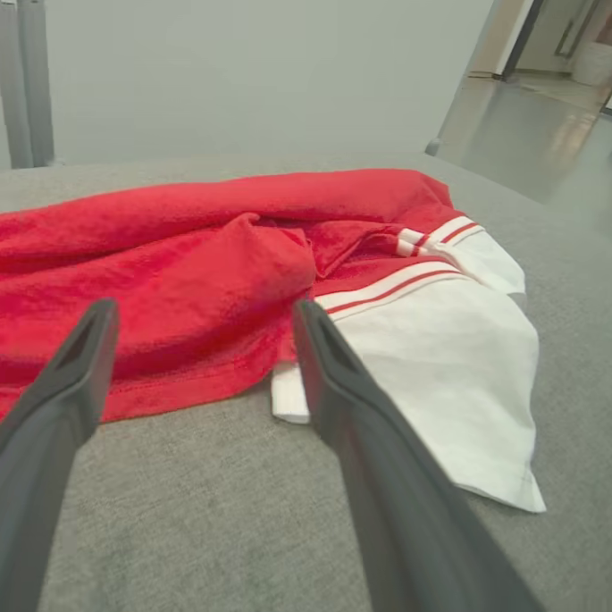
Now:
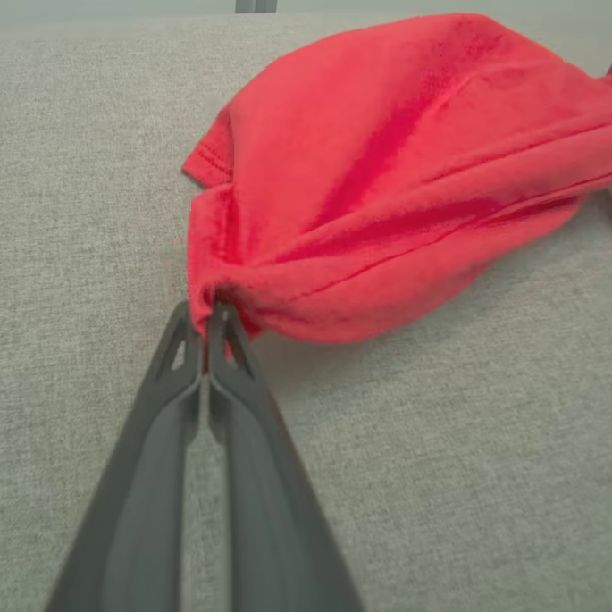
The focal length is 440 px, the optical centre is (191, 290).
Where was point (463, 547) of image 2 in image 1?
out of view
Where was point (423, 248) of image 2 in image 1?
hidden
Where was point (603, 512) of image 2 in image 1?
out of view
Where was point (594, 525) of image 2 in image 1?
out of view
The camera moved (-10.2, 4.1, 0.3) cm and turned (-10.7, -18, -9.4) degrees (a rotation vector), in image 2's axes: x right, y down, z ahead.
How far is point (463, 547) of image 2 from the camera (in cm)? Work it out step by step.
Same point in image 1: out of view, so can't triangulate
Estimated depth ≈ 12.3 cm
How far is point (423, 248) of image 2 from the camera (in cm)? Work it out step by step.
Same point in image 1: hidden, so can't triangulate
Estimated depth ≈ 15.8 cm
